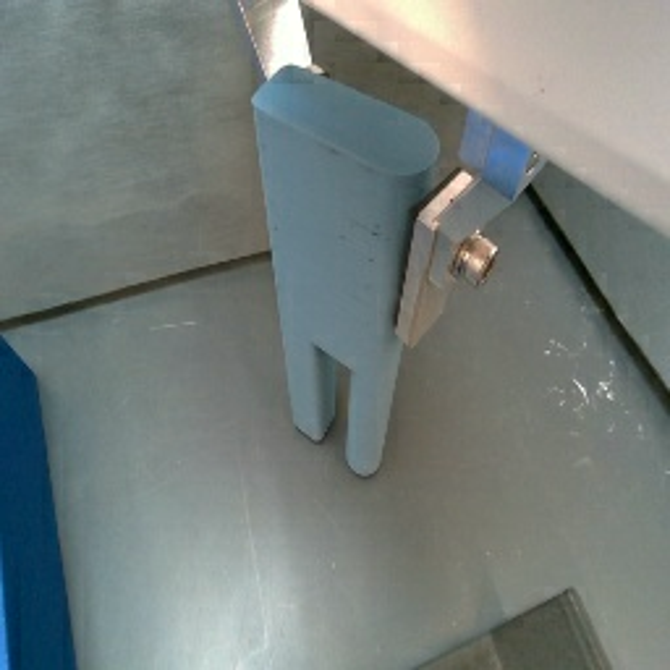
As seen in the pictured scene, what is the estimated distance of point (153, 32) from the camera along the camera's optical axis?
10.02 inches

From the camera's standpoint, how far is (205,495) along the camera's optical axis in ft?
0.726

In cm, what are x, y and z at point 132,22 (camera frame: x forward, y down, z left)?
(25.1, -14.7, 12.1)

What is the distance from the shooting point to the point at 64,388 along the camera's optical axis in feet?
0.819

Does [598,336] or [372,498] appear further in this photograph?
[598,336]

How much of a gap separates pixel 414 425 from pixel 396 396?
17 mm

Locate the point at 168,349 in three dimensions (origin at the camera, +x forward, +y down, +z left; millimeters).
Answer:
(263, 5, 102)

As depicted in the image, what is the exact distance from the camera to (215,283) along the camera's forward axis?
286 millimetres

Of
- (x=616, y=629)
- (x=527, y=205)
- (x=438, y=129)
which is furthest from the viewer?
(x=527, y=205)

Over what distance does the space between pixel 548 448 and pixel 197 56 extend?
28.1cm

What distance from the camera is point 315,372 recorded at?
0.637 ft

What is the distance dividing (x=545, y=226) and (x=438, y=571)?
0.716ft

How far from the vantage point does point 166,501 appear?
8.66 inches

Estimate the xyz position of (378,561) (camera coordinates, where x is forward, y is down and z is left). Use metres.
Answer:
(0.207, 0.085, -0.026)

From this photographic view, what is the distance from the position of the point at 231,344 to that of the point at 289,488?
8.2cm

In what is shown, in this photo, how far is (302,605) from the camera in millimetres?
198

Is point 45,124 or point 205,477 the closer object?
point 205,477

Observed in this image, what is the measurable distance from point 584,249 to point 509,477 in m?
0.146

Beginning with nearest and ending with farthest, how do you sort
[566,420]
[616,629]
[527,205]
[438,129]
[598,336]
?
[616,629] < [566,420] < [598,336] < [438,129] < [527,205]

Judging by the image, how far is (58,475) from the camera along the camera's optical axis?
8.89 inches

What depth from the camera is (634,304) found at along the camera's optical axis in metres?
0.258

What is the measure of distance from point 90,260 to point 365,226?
224 mm

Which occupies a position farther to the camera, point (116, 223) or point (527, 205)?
point (527, 205)
